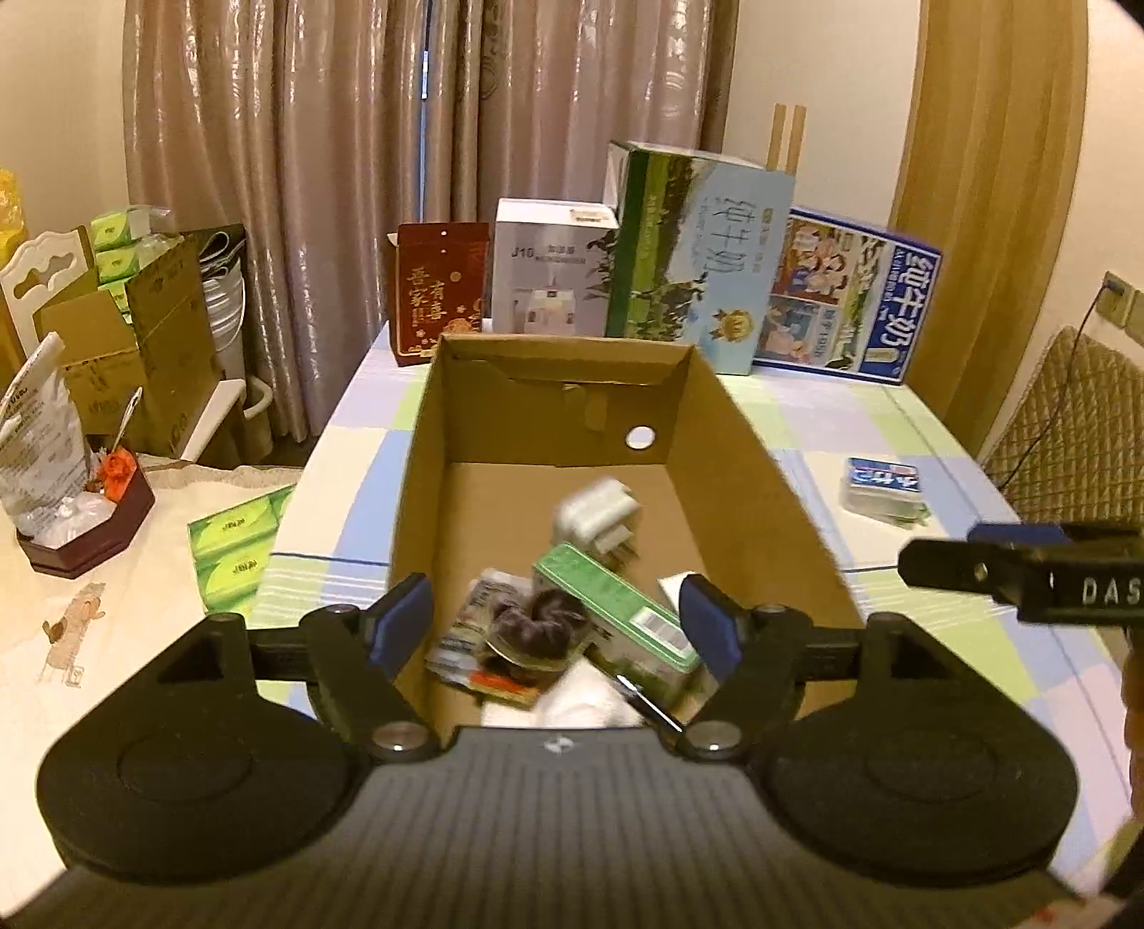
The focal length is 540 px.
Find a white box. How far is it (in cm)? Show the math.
Pixel: (551, 269)
Opposite edges: (491, 263), (609, 275)
Size in the image = √((609 − 491)² + (275 − 263)²) = 119 px
True size ≈ 13.3 cm
Depth = focal length × true size ÷ size in the image = 540 × 13.3 ÷ 119 = 60.4 cm
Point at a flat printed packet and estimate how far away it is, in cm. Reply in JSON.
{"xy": [458, 644], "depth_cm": 30.3}
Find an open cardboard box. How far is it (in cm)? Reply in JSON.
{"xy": [758, 458], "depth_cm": 32.4}
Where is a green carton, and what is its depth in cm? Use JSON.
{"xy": [615, 608], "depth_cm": 30.0}
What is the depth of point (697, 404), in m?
0.426
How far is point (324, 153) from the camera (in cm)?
121.7
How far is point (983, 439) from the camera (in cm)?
93.9
